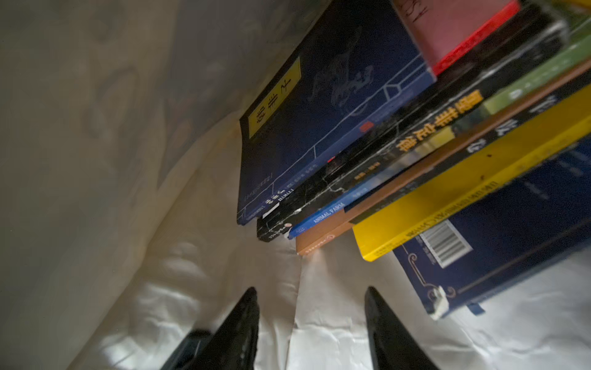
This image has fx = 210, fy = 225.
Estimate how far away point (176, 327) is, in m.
0.114
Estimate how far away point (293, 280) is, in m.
0.162
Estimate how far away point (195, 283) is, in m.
0.136
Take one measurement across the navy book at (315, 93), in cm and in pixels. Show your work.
Physical size ≈ 16.1 cm
Edges: (242, 152), (403, 25)
Apparent size = √((403 - 242)² + (152 - 25)²) = 205 px
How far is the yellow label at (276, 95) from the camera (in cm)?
20.7
